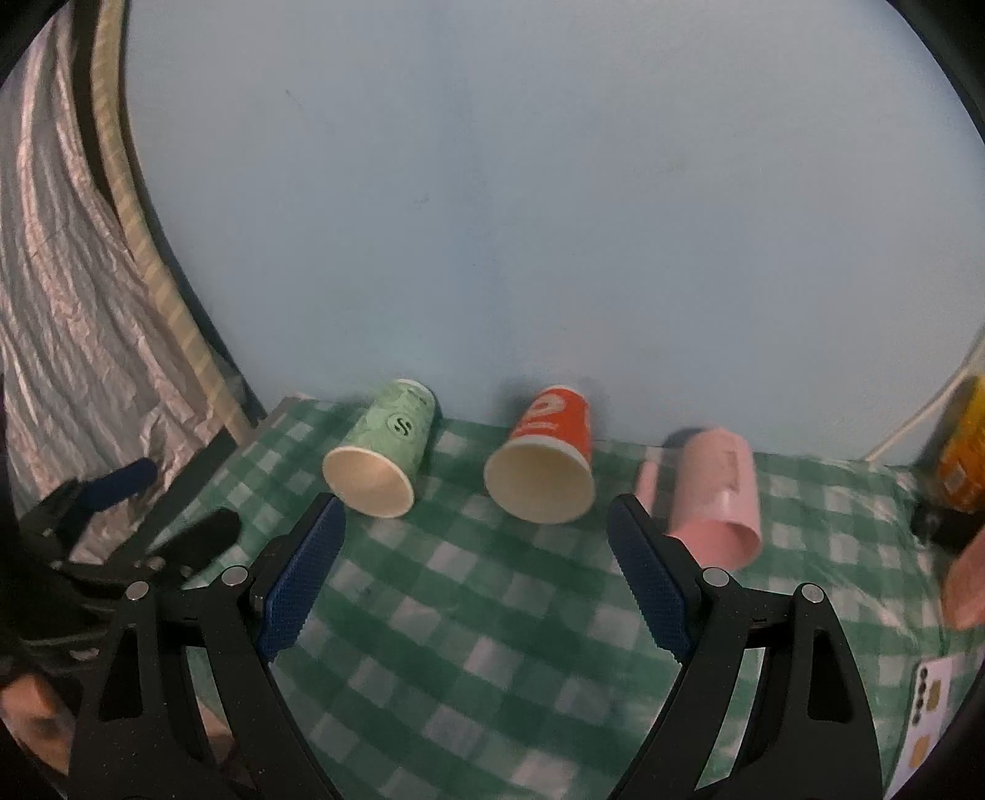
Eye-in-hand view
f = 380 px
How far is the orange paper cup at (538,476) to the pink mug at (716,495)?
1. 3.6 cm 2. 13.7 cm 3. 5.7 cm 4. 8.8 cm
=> 2. 13.7 cm
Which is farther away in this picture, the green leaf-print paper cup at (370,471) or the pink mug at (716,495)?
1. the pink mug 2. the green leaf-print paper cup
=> 2. the green leaf-print paper cup
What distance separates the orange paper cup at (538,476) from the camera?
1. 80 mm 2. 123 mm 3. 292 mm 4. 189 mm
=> 3. 292 mm
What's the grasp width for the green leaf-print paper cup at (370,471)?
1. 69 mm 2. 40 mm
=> 1. 69 mm
